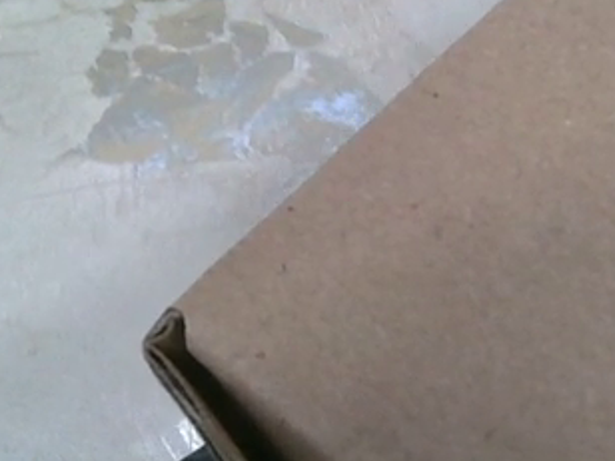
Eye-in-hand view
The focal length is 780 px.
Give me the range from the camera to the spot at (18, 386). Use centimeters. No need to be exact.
25 centimeters
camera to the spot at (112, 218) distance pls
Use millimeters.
271 millimeters
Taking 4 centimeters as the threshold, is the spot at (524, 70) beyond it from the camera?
yes
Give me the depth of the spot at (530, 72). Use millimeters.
97 millimeters
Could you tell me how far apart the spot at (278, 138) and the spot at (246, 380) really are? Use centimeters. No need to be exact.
21 centimeters
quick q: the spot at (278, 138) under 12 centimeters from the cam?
no
